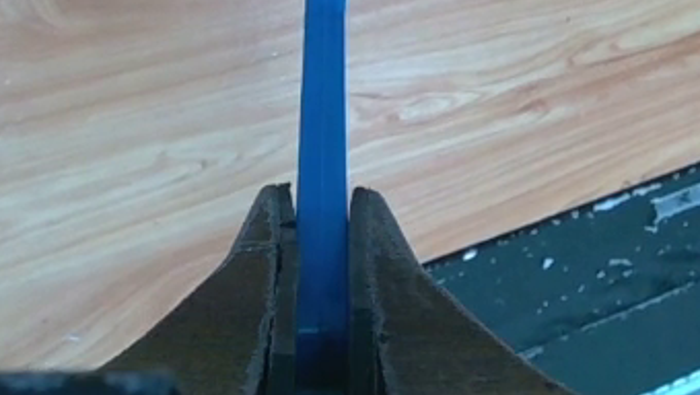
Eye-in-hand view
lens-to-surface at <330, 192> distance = 0.134 m
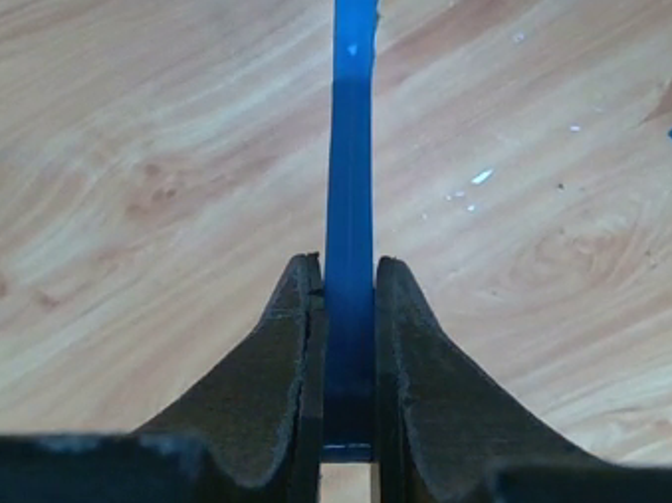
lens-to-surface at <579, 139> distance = 0.310 m
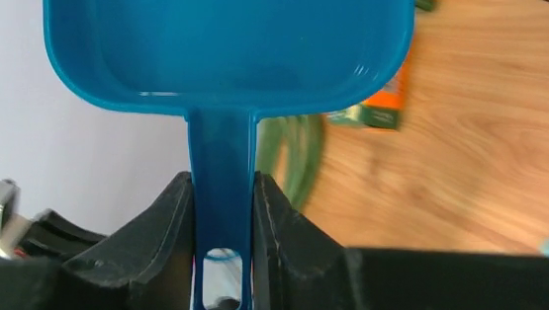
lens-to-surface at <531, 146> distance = 0.453 m
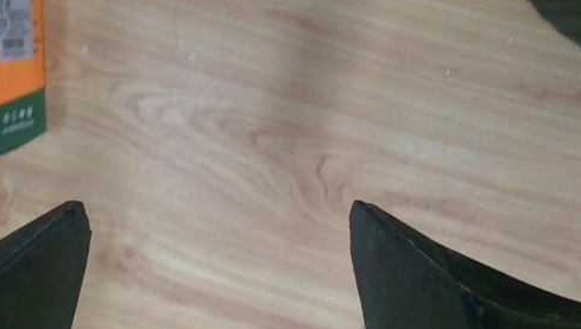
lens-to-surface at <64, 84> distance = 0.288 m
